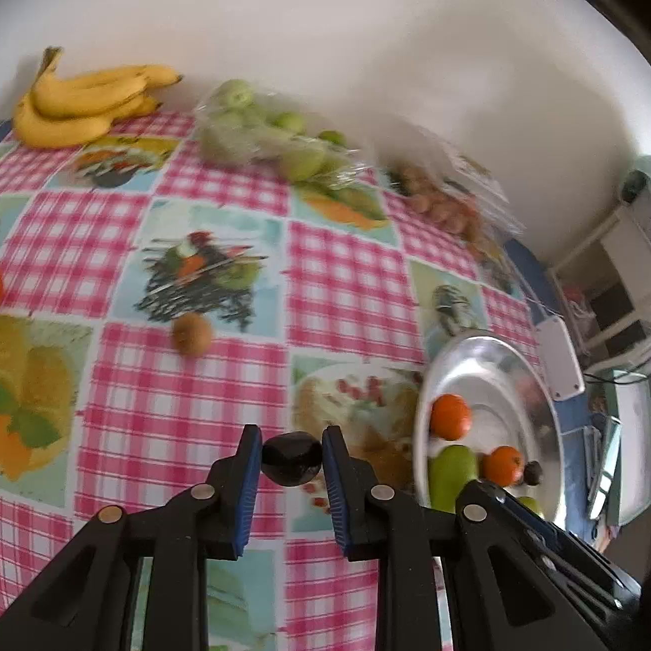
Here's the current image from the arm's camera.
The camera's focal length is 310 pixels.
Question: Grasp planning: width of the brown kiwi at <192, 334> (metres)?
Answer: 0.024 metres.

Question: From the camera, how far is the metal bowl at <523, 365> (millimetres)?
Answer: 245 millimetres.

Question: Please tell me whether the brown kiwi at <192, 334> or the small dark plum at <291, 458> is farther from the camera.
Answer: The brown kiwi.

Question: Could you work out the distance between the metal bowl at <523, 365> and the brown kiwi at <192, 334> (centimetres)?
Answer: 30.3 centimetres.

